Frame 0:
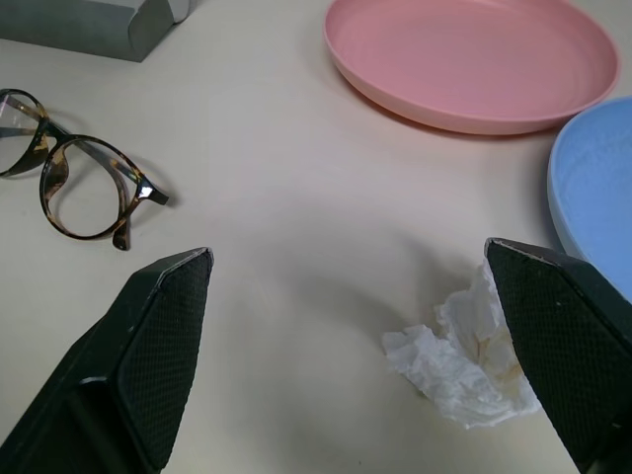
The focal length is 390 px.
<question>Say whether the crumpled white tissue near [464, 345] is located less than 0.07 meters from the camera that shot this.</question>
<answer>no</answer>
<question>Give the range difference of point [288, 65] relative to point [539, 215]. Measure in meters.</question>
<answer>0.080 meters</answer>
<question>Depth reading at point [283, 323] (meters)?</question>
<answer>0.155 meters</answer>
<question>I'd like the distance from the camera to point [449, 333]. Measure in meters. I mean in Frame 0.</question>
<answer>0.145 meters</answer>
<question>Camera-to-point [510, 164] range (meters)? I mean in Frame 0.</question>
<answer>0.213 meters</answer>
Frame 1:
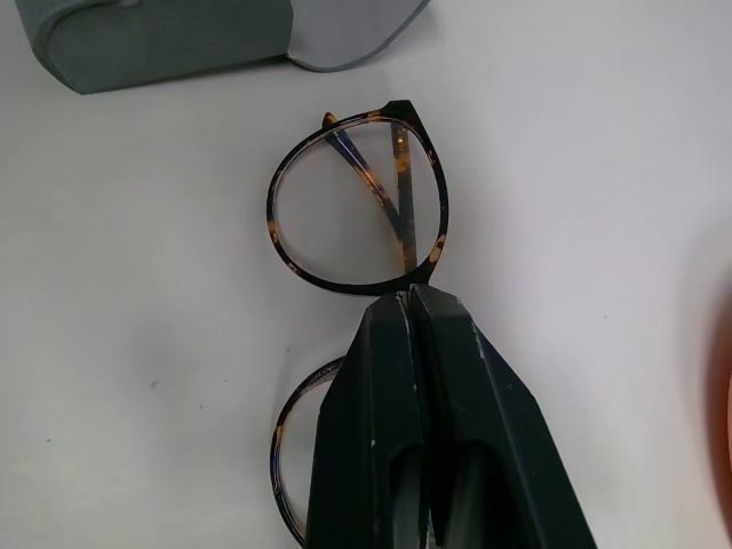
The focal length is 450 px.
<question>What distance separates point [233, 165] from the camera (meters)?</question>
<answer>0.121 meters</answer>
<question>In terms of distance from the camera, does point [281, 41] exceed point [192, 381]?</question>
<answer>yes</answer>
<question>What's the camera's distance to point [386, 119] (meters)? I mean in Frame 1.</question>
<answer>0.137 meters</answer>
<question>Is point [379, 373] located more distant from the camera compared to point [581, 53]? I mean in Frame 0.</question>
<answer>no</answer>
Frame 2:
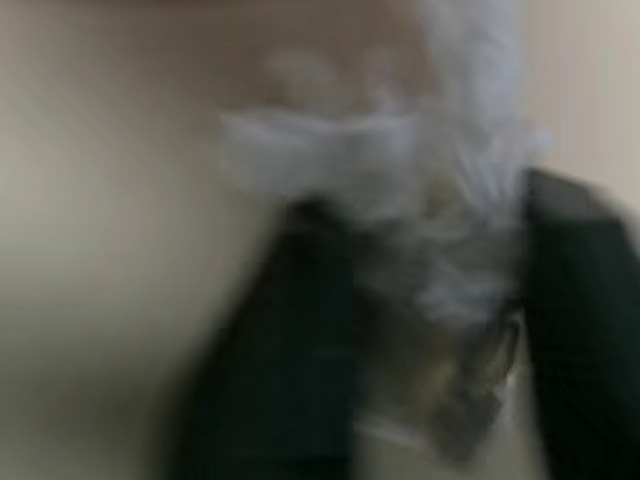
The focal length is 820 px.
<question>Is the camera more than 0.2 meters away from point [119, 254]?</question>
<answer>no</answer>
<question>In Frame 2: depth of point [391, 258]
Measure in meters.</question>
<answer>0.082 meters</answer>
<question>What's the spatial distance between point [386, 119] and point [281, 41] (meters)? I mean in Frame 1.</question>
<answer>0.037 meters</answer>
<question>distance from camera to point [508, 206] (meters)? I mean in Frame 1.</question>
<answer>0.143 meters</answer>
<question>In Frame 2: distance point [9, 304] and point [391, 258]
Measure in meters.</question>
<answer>0.044 meters</answer>
